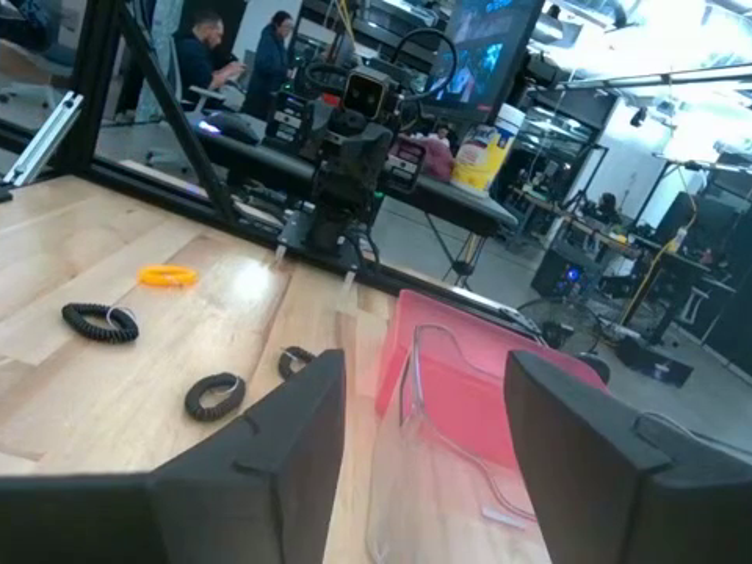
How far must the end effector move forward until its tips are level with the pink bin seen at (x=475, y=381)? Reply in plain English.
Counting only the direction the gripper points, the pink bin seen at (x=475, y=381) is ahead of the jaw tips by 27.9 centimeters.
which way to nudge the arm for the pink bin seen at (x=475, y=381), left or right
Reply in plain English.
The pink bin seen at (x=475, y=381) is positioned to the gripper's right.
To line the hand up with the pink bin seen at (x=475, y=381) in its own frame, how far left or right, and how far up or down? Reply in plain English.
To center the pink bin seen at (x=475, y=381) on the tool axis, the gripper moves 6.7 centimeters to the right and 17.2 centimeters down.
